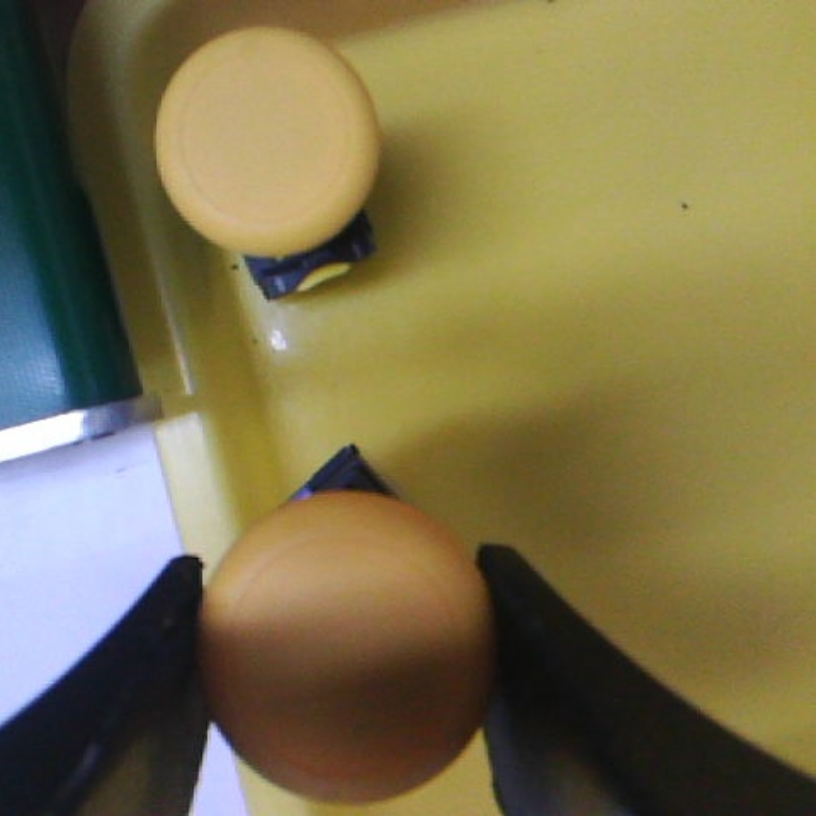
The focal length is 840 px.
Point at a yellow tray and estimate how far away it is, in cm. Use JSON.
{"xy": [604, 349], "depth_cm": 21.9}
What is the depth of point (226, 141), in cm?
14.3
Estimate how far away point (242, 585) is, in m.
0.10
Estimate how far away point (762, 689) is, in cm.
21.9
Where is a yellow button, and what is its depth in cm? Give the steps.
Location: (267, 131)
Opposite edges: (157, 141), (378, 141)
Size in pixels = 378 - 157 = 221 px
True size ≈ 3.8 cm
Distance from the camera = focal length · true size / size in pixels = 840 · 3.8 / 221 = 14.4 cm
